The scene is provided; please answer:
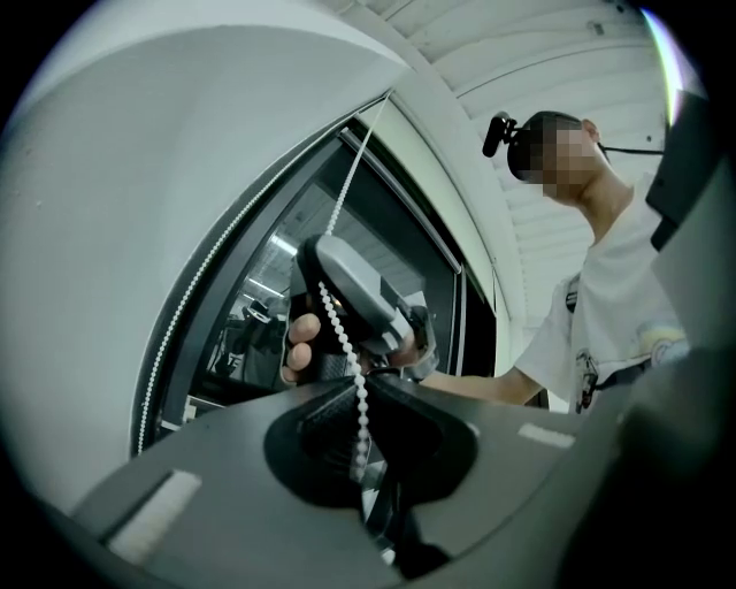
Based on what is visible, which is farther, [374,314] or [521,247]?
[521,247]

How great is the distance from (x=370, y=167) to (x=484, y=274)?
44.59 inches

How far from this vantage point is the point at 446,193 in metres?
0.810

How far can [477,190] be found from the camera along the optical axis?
0.993 meters

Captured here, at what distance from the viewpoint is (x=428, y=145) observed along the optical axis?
80.0 cm

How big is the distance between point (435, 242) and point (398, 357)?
2.018ft

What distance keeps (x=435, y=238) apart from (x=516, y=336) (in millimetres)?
2797

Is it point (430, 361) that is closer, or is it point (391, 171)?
point (430, 361)

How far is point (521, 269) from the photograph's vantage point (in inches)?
66.46

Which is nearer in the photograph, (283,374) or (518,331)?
(283,374)

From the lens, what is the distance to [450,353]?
24.54 inches

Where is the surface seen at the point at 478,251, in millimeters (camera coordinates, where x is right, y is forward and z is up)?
(850, 1132, 319)

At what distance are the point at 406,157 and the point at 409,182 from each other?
13.5cm

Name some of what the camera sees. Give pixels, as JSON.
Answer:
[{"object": "chain", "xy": [346, 346]}]

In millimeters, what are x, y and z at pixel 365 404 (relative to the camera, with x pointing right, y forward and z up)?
(0, 94, -66)

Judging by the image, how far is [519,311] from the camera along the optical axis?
2.276 metres

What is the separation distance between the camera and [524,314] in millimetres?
2411

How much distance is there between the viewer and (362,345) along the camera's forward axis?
150mm
